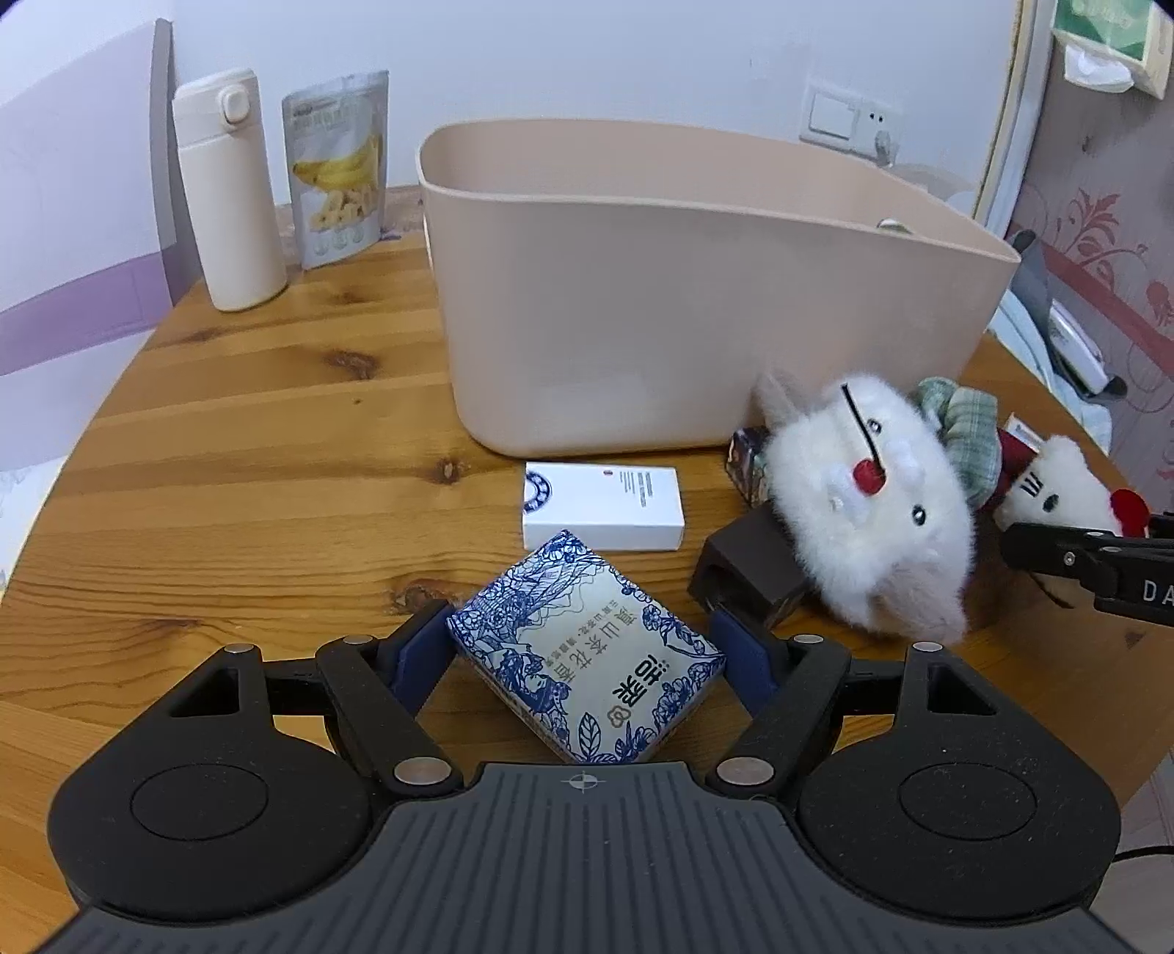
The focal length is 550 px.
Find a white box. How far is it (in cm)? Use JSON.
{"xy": [617, 508], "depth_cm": 20.3}
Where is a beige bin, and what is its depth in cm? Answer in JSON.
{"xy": [621, 273], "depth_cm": 16.5}
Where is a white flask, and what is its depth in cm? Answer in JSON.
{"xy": [218, 111], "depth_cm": 22.7}
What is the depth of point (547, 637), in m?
0.134
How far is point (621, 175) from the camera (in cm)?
31.9
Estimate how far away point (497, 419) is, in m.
0.214
